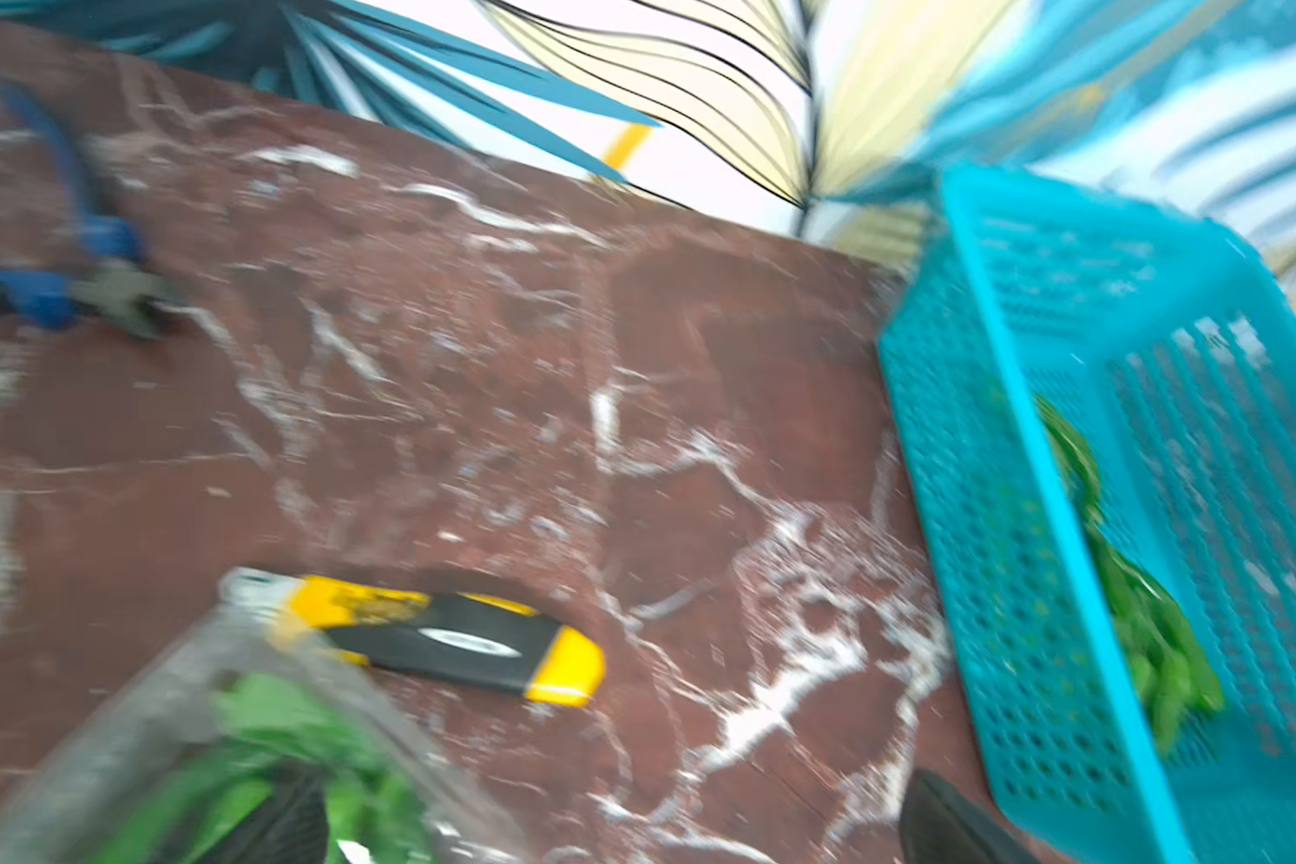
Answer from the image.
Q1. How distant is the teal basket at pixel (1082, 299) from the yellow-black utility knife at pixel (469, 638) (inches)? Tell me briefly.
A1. ~18.3 in

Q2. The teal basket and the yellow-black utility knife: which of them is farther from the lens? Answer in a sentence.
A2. I'd go with the teal basket.

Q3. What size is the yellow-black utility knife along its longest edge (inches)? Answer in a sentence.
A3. My estimate is 6.5 in.

